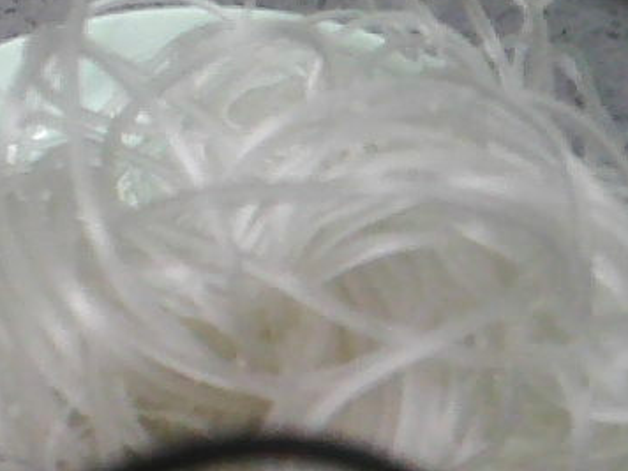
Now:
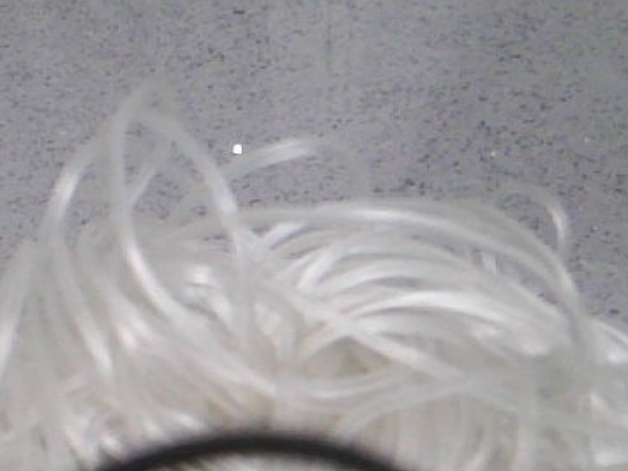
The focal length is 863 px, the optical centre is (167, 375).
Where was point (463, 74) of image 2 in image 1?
out of view
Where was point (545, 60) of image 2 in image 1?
out of view
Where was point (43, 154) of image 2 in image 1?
out of view
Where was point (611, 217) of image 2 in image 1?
out of view
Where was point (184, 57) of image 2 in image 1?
out of view
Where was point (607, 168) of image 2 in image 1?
out of view
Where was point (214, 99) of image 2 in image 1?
out of view
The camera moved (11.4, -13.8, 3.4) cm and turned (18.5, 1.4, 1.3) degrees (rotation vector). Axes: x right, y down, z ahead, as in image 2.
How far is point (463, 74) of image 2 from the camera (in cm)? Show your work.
Same point in image 1: out of view, so can't triangulate
Depth by eye ≈ 36.3 cm
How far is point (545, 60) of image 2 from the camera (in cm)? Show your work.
Same point in image 1: out of view, so can't triangulate
Depth by eye ≈ 36.0 cm
